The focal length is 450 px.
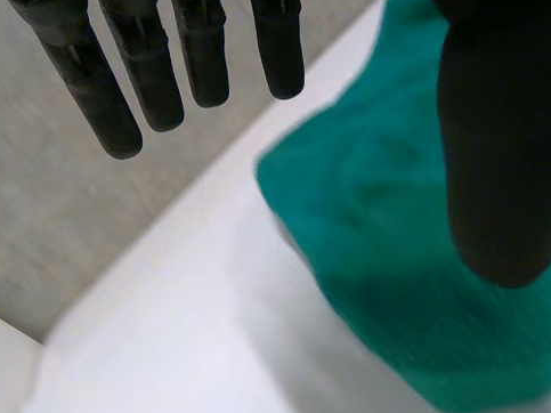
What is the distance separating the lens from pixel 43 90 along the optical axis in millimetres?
592

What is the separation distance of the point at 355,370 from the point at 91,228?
0.529 m

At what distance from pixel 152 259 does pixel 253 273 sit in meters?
0.243

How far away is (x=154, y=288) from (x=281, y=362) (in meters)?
0.256

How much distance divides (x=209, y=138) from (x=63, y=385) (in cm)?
38.3

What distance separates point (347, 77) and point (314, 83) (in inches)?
3.32

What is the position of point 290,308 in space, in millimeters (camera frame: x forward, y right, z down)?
(296, 10, 68)

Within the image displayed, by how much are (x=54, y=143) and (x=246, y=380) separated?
480mm

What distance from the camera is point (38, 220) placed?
24.57 inches

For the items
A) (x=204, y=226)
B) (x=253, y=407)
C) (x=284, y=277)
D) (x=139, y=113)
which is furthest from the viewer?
(x=139, y=113)

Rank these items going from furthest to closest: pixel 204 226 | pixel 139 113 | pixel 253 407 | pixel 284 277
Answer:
pixel 139 113 → pixel 204 226 → pixel 284 277 → pixel 253 407

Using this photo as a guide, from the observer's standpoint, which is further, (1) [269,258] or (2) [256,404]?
(1) [269,258]

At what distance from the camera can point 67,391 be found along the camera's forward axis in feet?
1.454

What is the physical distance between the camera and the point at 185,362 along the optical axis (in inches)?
13.17

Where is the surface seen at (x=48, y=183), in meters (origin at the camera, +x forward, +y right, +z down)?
(0.618, -0.312, -0.032)

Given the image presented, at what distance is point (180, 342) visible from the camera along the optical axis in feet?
1.179

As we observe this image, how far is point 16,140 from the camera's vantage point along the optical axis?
1.948ft

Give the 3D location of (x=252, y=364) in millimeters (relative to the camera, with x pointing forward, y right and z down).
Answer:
(280, -14, 100)

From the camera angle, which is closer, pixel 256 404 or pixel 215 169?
pixel 256 404

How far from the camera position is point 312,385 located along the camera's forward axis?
0.236 metres

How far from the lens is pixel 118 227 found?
665 mm

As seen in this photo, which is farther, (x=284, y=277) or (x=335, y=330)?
(x=284, y=277)

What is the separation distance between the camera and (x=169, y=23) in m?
0.628
